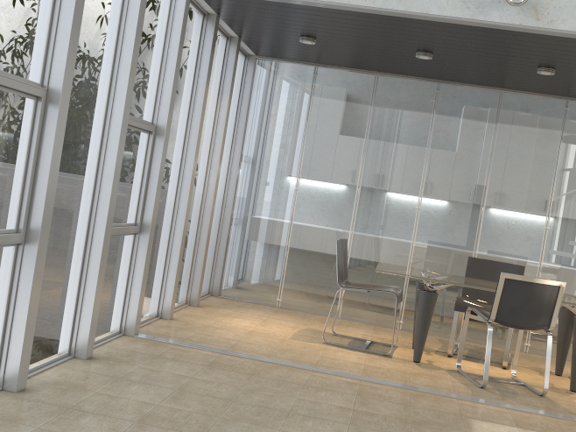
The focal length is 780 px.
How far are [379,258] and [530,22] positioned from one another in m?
3.51

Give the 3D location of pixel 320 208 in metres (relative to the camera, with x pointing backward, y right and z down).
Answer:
(-8.48, 0.36, -0.08)

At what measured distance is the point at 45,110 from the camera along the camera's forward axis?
4.08 m

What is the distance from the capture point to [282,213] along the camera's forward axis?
8.52m

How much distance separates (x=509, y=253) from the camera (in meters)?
8.19

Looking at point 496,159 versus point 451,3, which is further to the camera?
point 496,159

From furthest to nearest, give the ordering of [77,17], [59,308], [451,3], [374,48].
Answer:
[374,48] > [451,3] > [59,308] > [77,17]

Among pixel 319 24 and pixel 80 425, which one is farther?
pixel 319 24

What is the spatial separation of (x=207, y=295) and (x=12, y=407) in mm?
4667

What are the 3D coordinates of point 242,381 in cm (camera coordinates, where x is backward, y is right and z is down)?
(-510, -30, 109)

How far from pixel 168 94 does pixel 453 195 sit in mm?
3661

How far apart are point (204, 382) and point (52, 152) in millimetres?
1776

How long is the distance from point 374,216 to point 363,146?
2.50 ft

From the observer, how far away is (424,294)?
6.62 metres

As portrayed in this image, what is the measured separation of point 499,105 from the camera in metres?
8.22

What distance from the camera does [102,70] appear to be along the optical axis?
4829 millimetres

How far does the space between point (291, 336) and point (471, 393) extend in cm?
176

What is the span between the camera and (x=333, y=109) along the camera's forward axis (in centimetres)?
845

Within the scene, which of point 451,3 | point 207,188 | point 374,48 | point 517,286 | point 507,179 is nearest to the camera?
point 451,3

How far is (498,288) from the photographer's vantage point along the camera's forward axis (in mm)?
6016

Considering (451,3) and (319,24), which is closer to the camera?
(451,3)

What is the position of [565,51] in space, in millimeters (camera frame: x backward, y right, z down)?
(-6043, 2167, -1283)

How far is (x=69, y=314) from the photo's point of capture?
494 centimetres
